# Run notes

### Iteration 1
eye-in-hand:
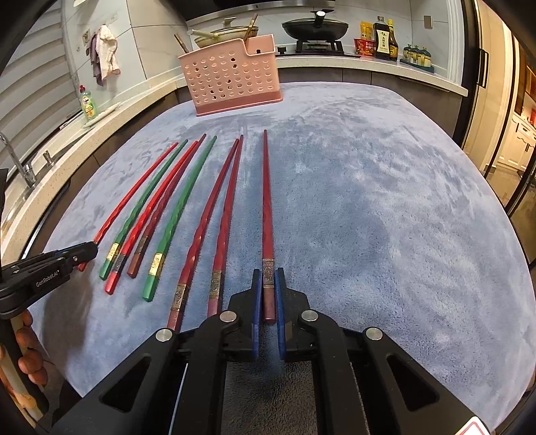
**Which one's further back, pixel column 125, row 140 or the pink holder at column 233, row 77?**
Pixel column 125, row 140.

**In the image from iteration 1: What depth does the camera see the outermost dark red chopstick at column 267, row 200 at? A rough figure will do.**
17 centimeters.

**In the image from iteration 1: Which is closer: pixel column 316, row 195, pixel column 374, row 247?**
Pixel column 374, row 247.


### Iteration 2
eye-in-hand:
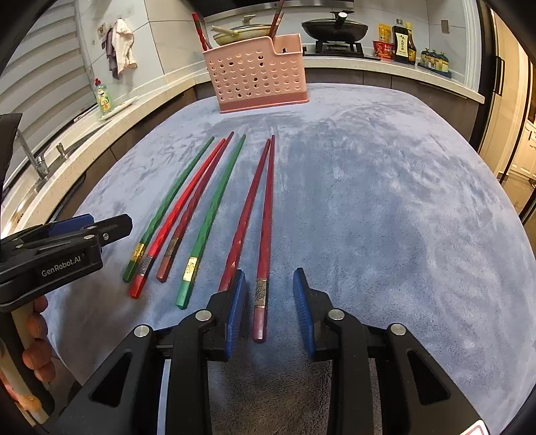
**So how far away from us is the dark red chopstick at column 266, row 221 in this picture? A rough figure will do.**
16 centimeters.

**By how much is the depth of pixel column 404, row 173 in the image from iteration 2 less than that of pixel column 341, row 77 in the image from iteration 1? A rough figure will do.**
44 centimeters.

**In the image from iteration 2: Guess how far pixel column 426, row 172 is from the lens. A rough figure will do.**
17 centimeters.

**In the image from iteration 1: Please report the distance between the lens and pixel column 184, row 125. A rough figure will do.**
36 centimeters.

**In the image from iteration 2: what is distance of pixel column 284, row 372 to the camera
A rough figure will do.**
9 centimeters.

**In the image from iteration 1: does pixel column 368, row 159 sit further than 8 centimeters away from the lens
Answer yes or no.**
Yes.

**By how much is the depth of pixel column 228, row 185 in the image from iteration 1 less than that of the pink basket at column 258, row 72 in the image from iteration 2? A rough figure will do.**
11 centimeters.

